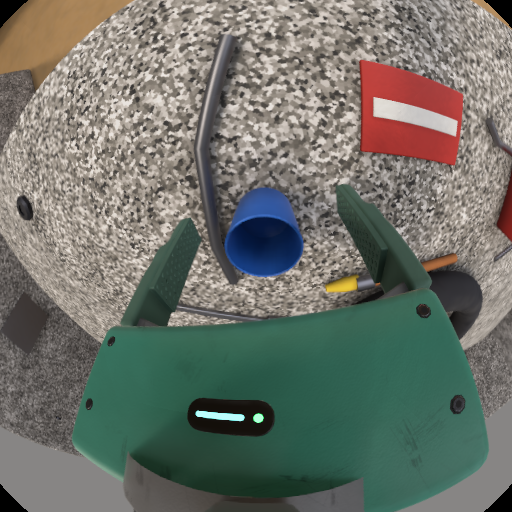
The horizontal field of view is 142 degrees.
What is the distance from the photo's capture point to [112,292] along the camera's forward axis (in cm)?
30.8

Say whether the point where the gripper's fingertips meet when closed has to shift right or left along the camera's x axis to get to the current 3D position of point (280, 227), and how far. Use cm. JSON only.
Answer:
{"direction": "right", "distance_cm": 1.9}

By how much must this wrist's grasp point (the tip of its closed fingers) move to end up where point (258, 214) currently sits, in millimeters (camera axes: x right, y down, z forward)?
(-3, 2, -6)

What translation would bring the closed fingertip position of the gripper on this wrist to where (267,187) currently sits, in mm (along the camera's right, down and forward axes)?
(6, -34, 42)

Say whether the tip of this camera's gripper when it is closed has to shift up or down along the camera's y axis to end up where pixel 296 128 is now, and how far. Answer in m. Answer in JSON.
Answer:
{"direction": "up", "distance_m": 0.076}

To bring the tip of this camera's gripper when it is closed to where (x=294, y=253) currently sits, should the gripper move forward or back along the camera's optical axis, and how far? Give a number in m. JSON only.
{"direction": "forward", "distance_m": 0.026}

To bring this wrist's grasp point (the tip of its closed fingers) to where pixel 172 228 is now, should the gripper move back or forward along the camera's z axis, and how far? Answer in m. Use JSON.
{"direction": "forward", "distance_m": 0.075}

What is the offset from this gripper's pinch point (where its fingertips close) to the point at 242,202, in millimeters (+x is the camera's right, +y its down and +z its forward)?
(-17, -16, 29)

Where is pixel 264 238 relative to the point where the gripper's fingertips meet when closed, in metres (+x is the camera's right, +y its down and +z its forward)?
(0.004, 0.012, 0.067)

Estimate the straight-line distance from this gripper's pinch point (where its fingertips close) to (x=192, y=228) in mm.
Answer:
53

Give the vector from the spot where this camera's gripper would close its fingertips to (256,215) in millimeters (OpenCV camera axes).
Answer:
(-5, 3, -6)

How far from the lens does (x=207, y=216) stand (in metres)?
0.192

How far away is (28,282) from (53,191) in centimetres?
102.3

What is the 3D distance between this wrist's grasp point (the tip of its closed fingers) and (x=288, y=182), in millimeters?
59

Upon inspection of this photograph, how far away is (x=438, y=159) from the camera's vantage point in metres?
0.138

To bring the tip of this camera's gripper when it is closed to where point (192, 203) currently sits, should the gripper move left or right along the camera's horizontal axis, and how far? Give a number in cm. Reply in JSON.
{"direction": "left", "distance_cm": 6.9}

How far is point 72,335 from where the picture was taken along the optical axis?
0.814 meters

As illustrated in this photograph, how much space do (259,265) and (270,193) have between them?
6.4cm

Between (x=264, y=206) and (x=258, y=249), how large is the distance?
0.192 feet

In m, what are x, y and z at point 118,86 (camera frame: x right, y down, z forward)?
(-0.126, -0.155, 0.113)
